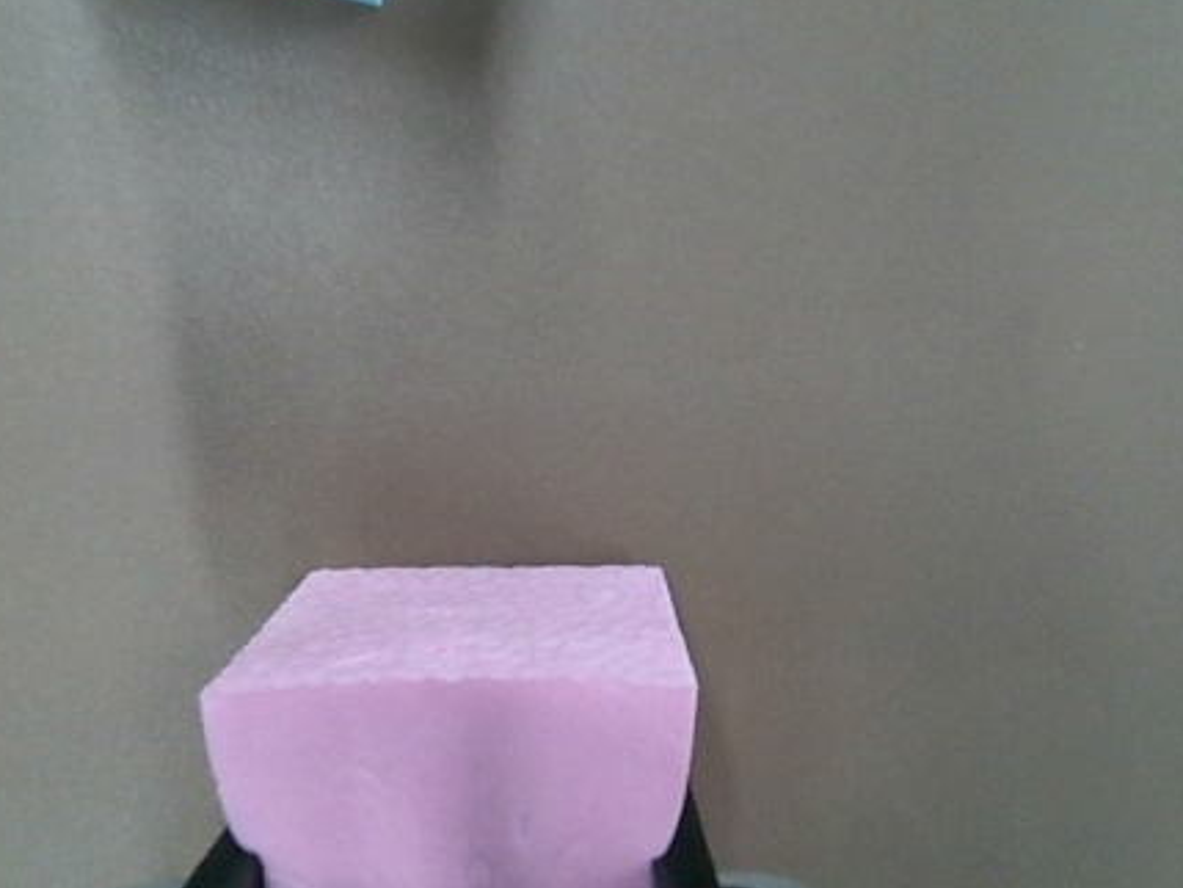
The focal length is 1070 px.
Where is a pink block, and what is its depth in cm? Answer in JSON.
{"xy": [445, 743], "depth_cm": 12.1}
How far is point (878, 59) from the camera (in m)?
0.176
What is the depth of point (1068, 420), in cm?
18.4
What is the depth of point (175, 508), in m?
0.181
